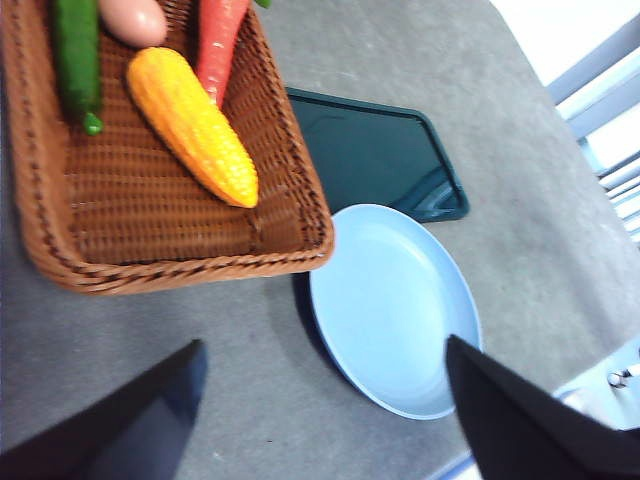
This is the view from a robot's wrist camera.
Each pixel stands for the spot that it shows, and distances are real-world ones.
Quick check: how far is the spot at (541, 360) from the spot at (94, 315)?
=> About 485 mm.
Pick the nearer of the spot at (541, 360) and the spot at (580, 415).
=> The spot at (580, 415).
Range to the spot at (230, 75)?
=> About 405 mm.
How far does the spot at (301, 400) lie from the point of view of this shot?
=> About 339 mm.
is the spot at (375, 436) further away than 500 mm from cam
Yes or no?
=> No.
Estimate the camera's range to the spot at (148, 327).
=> About 299 mm.
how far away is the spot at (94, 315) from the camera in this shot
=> About 283 mm.
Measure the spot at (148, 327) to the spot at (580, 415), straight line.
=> About 273 mm.
